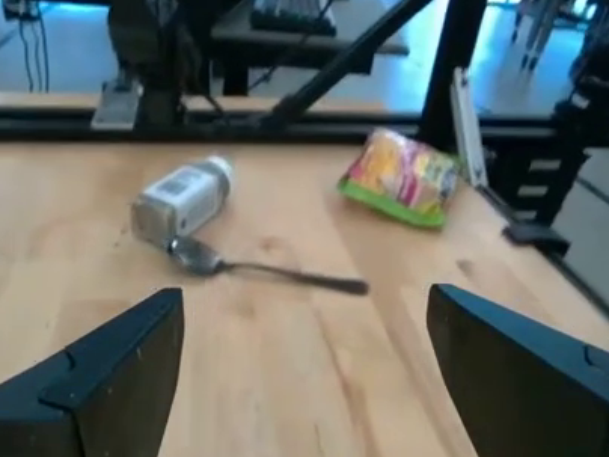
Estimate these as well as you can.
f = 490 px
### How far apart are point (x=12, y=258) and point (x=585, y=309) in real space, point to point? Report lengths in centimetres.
The distance is about 46.6cm.

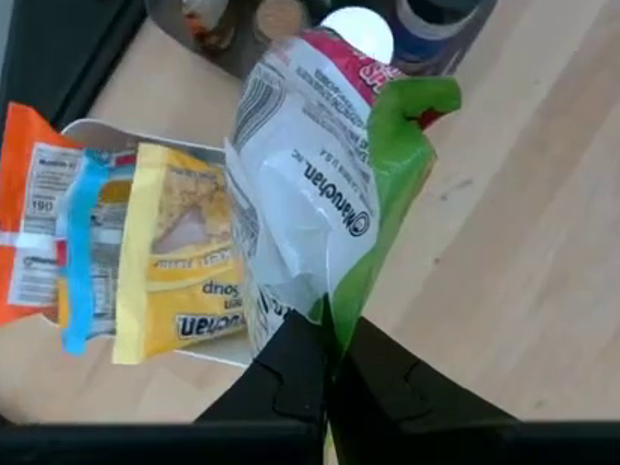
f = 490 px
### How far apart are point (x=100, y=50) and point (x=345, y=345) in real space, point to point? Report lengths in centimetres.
The distance is about 37.3cm.

